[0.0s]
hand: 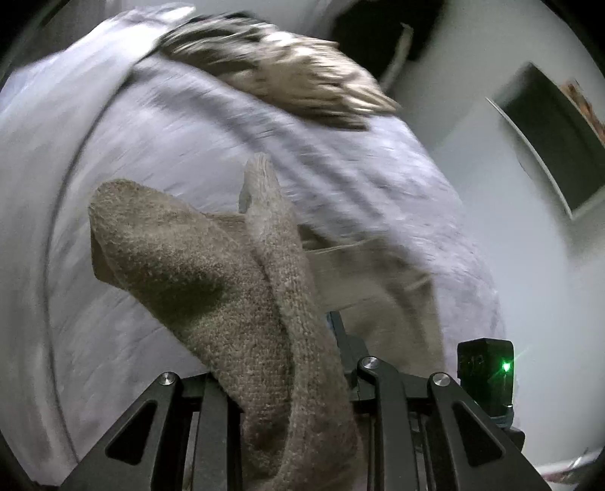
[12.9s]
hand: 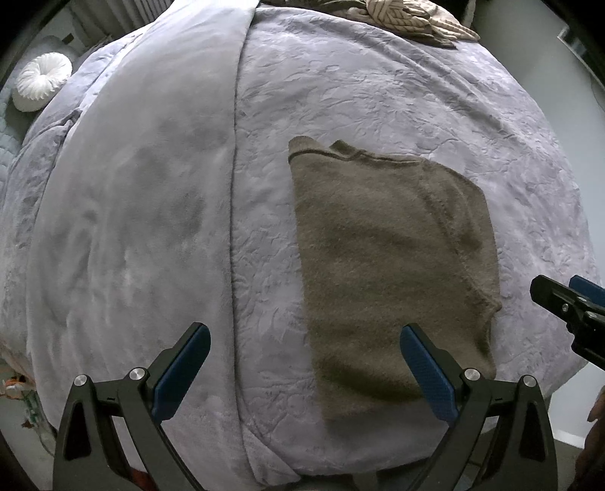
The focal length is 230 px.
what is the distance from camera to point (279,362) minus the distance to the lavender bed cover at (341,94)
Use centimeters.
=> -7.1 centimetres
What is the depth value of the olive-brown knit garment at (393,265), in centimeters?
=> 17.9 centimetres
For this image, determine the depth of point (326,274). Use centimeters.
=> 18.3 centimetres
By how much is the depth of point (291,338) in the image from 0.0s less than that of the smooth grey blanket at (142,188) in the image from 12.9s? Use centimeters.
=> 16.5 centimetres
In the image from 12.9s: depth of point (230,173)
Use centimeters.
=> 24.1 centimetres
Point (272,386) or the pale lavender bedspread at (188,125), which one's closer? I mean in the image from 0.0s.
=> point (272,386)
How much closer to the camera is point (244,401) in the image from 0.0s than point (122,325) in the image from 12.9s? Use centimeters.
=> 12.9 centimetres
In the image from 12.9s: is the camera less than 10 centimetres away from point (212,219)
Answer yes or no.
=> no
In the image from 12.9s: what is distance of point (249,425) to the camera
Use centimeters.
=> 17.2 centimetres
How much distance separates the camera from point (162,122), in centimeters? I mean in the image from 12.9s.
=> 26.9 centimetres
